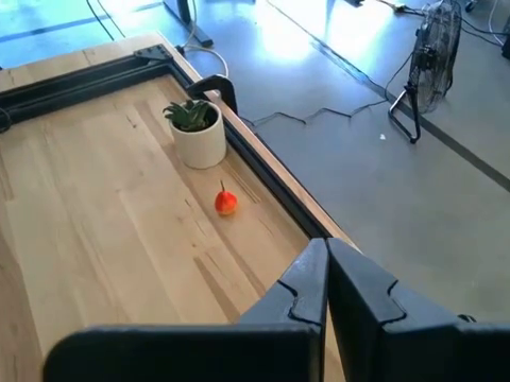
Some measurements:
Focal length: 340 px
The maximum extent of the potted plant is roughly 10.2 centimeters.
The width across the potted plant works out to 7.0 centimeters.
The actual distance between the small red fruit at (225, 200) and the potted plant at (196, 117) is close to 13.0 centimeters.
